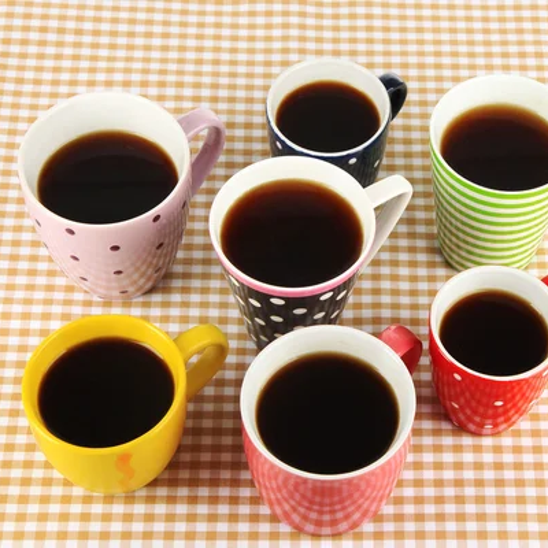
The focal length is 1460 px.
Do you know how wide the navy blue polka dot mug seen at column 324, row 295 is?
8.4 centimeters
Estimate the camera's range to the yellow mug seen at column 144, row 447.
70.1 centimeters
The green striped mug seen at column 502, row 210 — depth?
77.3 centimeters
